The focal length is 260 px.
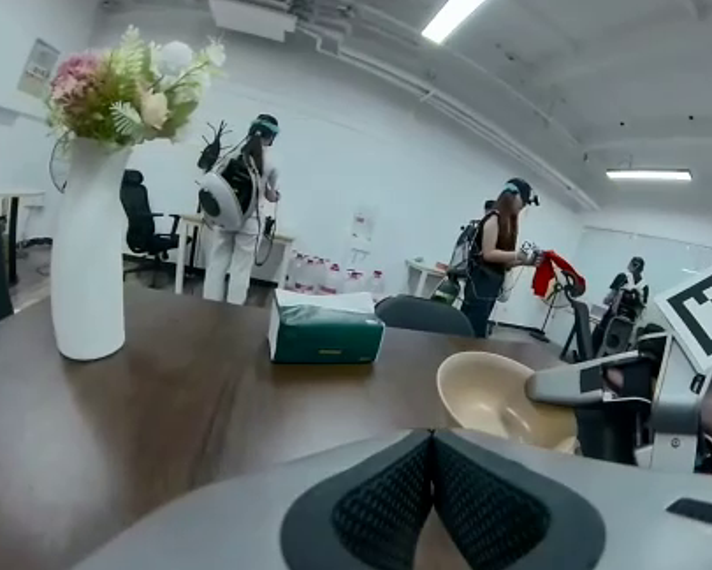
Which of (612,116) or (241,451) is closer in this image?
(241,451)

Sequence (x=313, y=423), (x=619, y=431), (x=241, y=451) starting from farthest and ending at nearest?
(x=313, y=423), (x=241, y=451), (x=619, y=431)

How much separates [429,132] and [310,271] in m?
2.307

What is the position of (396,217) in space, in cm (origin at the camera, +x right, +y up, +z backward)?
(48.3, 85.1, -326.1)

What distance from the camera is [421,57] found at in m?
2.629

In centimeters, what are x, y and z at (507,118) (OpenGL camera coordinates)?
(195.1, 237.5, -296.3)

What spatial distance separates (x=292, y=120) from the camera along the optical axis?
2.830 metres

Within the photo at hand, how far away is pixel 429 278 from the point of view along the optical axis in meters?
3.350

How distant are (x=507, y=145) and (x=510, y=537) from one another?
402.8 centimetres

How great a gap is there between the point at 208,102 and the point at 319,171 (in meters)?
1.496

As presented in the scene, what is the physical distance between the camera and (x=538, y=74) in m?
2.410

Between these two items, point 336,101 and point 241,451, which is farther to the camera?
point 336,101

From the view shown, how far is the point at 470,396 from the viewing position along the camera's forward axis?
210mm

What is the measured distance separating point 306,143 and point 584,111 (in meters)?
3.840

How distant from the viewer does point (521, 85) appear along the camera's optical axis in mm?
2732

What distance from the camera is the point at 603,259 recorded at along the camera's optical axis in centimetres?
324.1

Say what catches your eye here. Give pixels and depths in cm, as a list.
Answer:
- held bowl (494, 394): 20.8 cm

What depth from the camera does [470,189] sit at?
3370 millimetres
